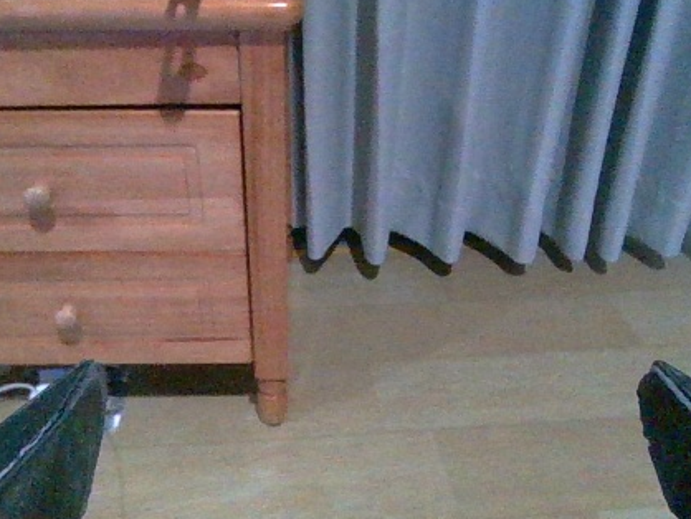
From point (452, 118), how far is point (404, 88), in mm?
Estimated: 76 millimetres.
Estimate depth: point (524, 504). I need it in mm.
Roughly 734 millimetres.
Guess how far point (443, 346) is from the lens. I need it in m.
0.956 metres.
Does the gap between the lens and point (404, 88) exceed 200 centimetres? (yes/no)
No.
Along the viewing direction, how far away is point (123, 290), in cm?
Somewhere near 66.1 centimetres.
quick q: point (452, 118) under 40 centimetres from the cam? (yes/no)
No.
